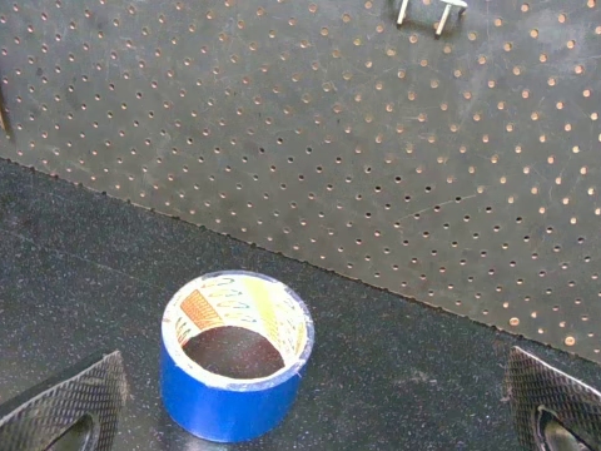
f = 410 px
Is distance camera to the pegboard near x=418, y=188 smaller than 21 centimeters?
no
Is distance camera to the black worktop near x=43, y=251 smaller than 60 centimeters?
yes
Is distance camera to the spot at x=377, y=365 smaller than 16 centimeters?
no
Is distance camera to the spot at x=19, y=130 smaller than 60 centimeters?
yes
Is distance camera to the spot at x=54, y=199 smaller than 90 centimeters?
yes
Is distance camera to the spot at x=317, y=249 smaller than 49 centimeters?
yes
